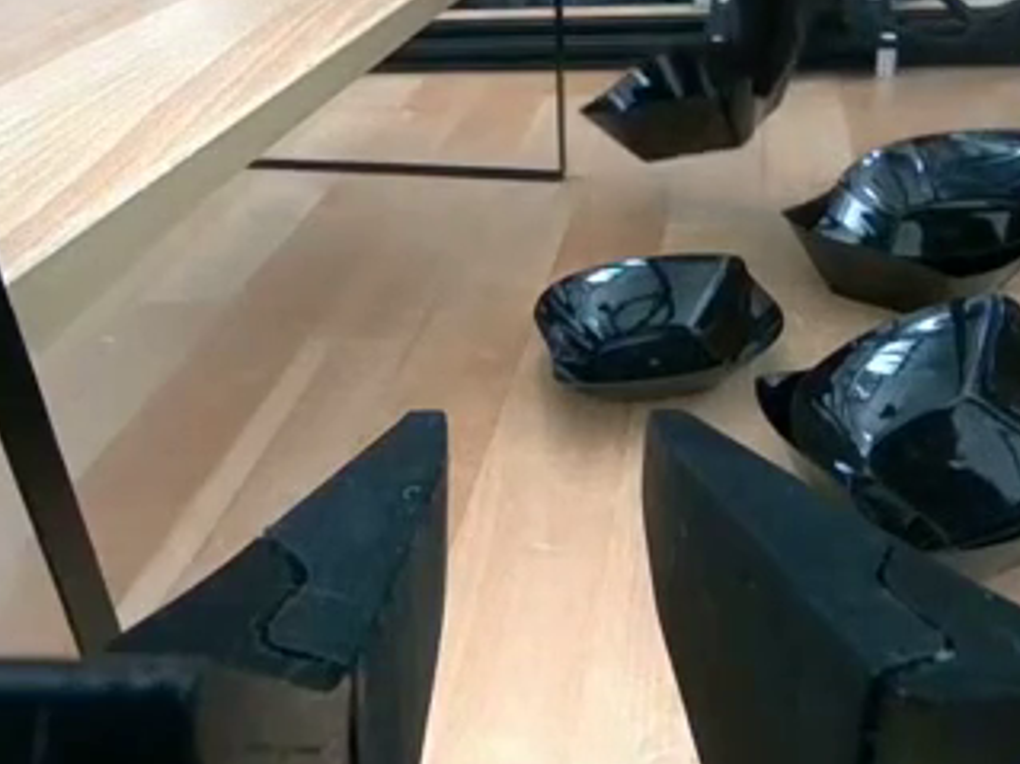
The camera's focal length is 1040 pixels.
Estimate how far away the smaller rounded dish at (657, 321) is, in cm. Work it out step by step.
Physical size ≈ 8.8 cm
Opposite edges: (544, 341), (779, 312)
Size in the image = √((779 - 544)² + (341 - 312)²) = 237 px
Distance from the camera = focal length · physical size / size in the image = 1040 · 8.8 / 237 = 38.6 cm
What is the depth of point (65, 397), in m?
0.413
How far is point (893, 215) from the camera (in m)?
0.418
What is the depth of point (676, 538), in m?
0.095
